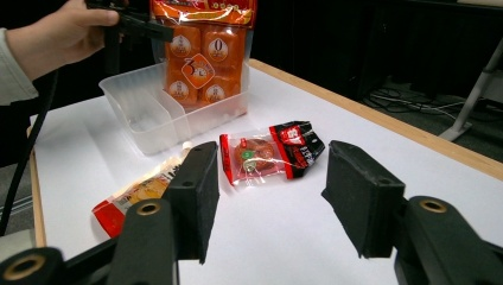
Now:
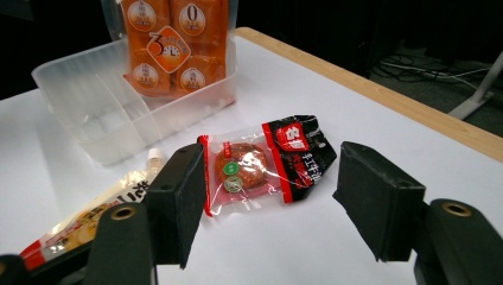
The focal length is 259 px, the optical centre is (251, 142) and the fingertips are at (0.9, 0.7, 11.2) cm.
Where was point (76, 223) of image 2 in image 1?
[134, 189]
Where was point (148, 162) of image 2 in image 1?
[183, 151]
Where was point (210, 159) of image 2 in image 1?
[230, 150]
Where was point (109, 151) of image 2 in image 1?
[152, 143]
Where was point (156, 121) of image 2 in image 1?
[188, 122]
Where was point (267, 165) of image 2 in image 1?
[274, 153]
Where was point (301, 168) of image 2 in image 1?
[299, 156]
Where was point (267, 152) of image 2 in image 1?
[273, 145]
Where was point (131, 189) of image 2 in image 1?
[170, 169]
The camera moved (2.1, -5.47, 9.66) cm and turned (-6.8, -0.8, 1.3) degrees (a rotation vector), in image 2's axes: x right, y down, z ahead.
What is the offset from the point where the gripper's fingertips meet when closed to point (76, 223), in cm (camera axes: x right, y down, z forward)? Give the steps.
Match in image 1: (134, 189)
Lens distortion: small
Corrected for the turn = (134, 189) rotated by (6.8, 0.8, -1.3) degrees = (141, 160)
Shift in x = 141 - 76 = 65 px
Pixels from centre = 141 - 251 = -110 px
Depth = (focal length * move right - pixels from centre * move ahead) / shift = (259 * 2.1 - (-110) * 9.66) / 65 = (543.9 - (-1062.6)) / 65 = 1606.5 / 65 = 24.7 cm
Right of the camera: about -16.9 cm
Down from the camera: about 7.8 cm
From the fingertips = (right, down, depth) - fingertips = (-16.9, 7.8, 24.7) - (0.9, 0.7, 11.2) = (-17.8, 7.1, 13.5) cm
Is that point where the fingertips would close? no
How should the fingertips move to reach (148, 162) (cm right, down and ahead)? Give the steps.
Match in image 1: (183, 151)
Lens distortion: small
Corrected for the turn = (183, 151) rotated by (6.8, 0.8, -1.3) degrees = (187, 122)
Shift in y = 122 - 162 = -40 px
Pixels from centre = 122 - 142 = -20 px
Depth = (focal length * move down - pixels from centre * move ahead) / shift = (259 * (-5.47) - (-20) * 9.66) / (-40) = (-1416.73 - (-193.2)) / (-40) = -1223.53 / (-40) = 30.6 cm
Right of the camera = (x - centre x) * depth / focal length = (148 - 251) * 30.6 / 259 = -12.2 cm
Down from the camera = (y - centre y) * depth / focal length = (162 - 142) * 30.6 / 259 = 2.4 cm
From the fingertips = (right, down, depth) - fingertips = (-12.2, 2.4, 30.6) - (0.9, 0.7, 11.2) = (-13.1, 1.7, 19.4) cm
Is that point where the fingertips would close? no
